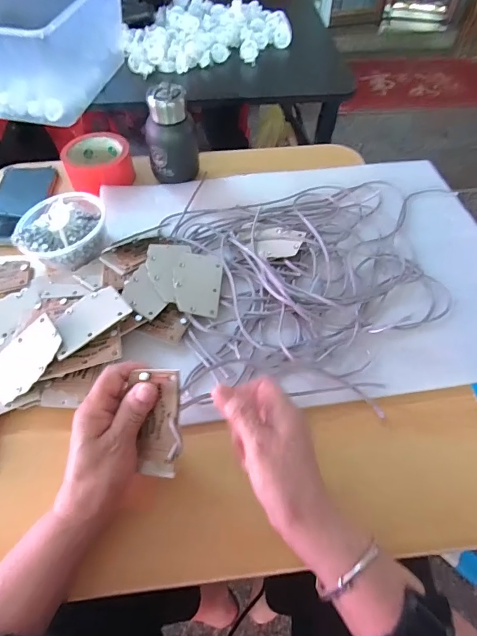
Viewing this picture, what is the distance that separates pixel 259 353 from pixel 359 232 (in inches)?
8.99

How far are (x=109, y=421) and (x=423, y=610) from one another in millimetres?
250

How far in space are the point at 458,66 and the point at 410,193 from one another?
2.056 m

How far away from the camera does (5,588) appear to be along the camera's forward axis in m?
0.276

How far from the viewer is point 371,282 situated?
1.590ft

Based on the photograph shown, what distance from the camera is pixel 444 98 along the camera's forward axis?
209.7 cm

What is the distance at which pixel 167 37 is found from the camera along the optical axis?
0.780 metres

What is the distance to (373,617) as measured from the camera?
0.260m

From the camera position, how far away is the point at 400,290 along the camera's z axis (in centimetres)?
47.5

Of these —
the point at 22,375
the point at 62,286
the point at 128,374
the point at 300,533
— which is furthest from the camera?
the point at 62,286

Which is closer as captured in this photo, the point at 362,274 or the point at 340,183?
the point at 362,274

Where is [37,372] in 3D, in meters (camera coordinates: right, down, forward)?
(-0.198, 0.054, 0.395)

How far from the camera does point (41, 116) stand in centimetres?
65.1

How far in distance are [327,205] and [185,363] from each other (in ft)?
1.003

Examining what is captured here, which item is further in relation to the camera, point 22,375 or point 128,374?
point 22,375

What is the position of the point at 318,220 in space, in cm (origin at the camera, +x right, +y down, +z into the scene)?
(10.7, -13.0, 53.6)

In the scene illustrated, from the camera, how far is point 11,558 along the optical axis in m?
0.288

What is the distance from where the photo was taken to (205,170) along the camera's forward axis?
618 millimetres

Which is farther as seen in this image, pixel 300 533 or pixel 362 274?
pixel 362 274

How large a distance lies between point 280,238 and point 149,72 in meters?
0.473

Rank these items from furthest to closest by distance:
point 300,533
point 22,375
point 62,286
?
point 62,286, point 22,375, point 300,533

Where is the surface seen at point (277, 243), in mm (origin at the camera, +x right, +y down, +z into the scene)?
(49, -93, 505)

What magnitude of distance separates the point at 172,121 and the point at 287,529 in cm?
51.2
